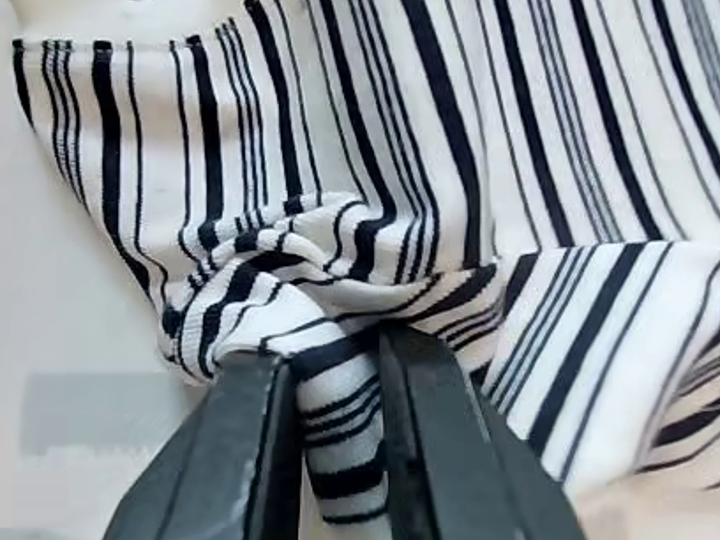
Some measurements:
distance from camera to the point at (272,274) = 10cm
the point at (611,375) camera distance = 9cm
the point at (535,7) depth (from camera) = 12cm
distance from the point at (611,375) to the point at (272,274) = 6cm
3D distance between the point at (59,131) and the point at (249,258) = 6cm
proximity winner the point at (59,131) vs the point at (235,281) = The point at (235,281)
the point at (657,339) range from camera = 10cm
